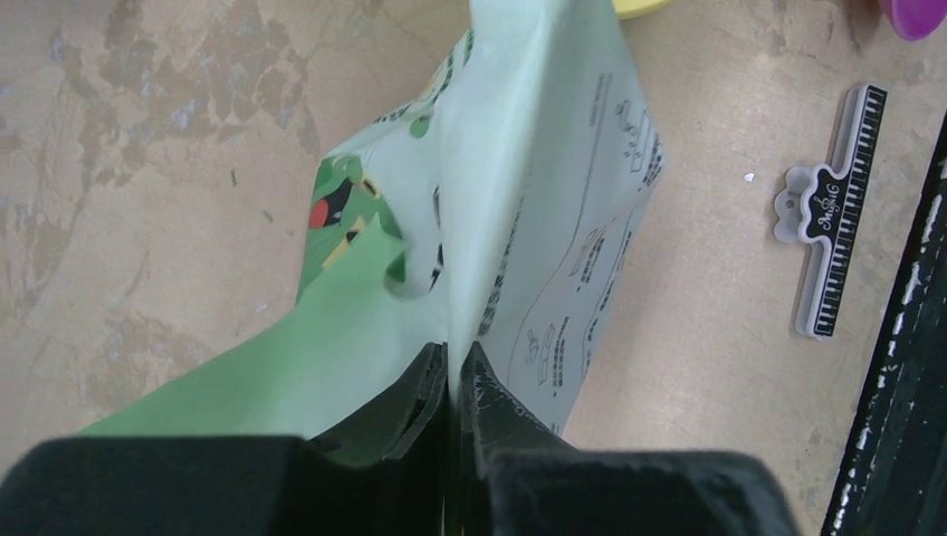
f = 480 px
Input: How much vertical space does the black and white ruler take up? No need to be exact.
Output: 23 mm
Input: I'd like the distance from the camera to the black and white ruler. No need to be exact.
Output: 266 mm
